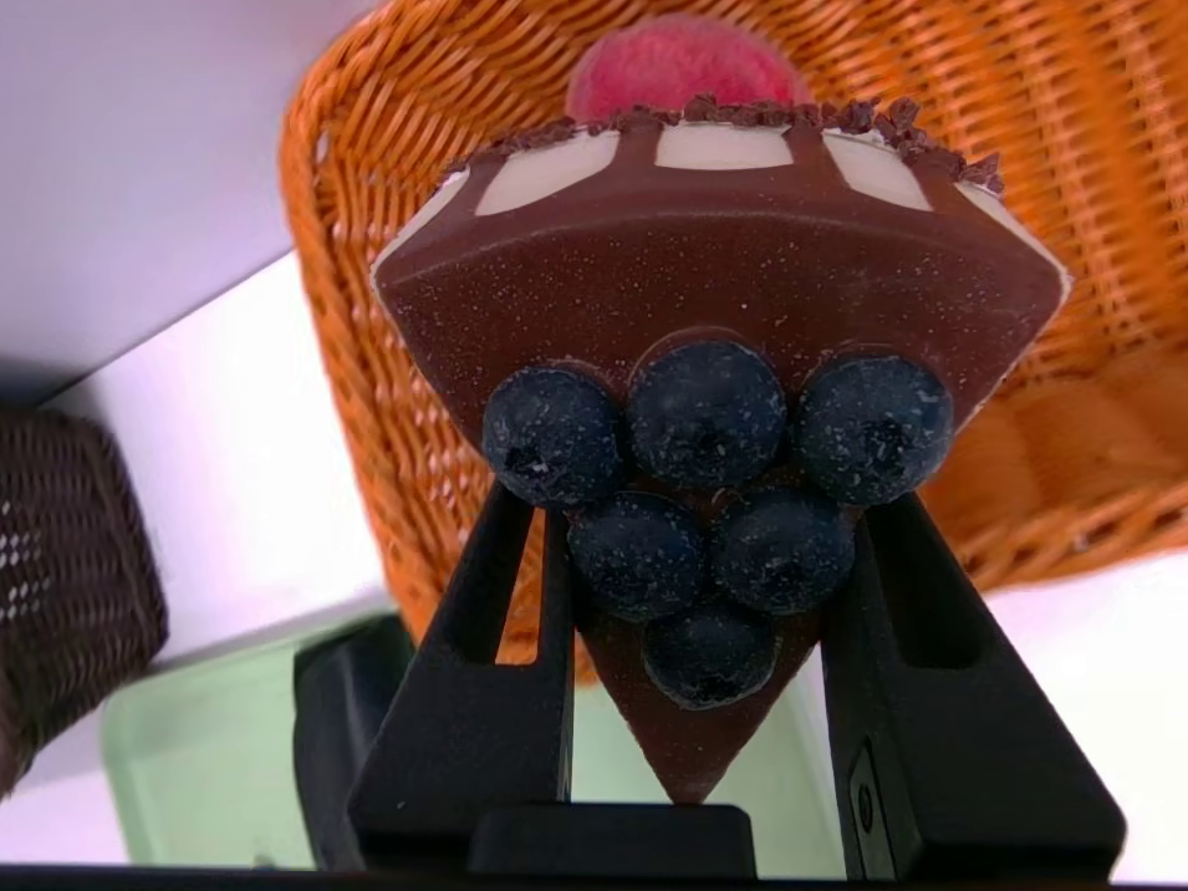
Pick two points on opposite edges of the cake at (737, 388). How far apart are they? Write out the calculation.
Physical size ≈ 5.1 cm
Edge pixels: (537, 506), (1019, 224)
Size in pixels = √((1019 - 537)² + (506 - 224)²) = 558 px
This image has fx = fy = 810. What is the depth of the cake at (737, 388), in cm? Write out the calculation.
Distance = focal length × physical size / size in pixels = 810 × 5.1 / 558 = 7.4 cm
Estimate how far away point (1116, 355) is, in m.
0.23
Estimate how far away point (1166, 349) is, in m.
0.22
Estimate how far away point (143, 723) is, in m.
0.43
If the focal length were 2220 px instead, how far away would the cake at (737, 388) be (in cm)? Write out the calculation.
Distance = focal length × physical size / size in pixels = 2220 × 5.1 / 558 = 20.3 cm
